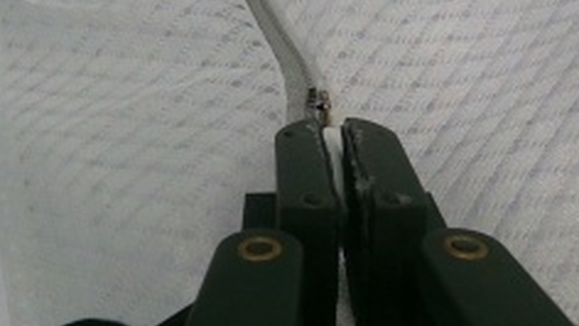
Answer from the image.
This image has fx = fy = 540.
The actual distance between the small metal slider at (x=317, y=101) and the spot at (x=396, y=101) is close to 2cm.
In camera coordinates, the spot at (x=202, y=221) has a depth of 13cm.
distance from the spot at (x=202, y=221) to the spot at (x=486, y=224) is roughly 7cm
